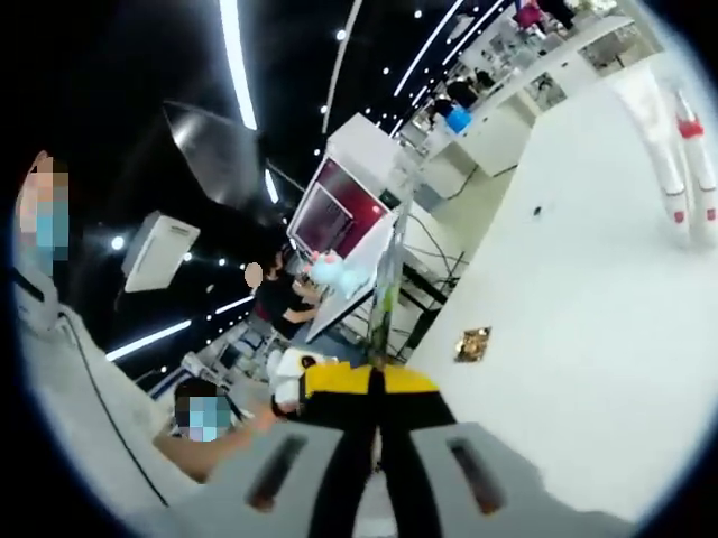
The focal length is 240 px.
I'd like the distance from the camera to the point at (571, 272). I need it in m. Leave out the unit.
0.24
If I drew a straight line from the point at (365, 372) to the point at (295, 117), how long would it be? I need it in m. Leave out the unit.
3.97
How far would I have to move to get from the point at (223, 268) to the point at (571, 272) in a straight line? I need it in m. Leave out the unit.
5.24
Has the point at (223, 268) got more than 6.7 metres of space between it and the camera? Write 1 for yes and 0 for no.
0
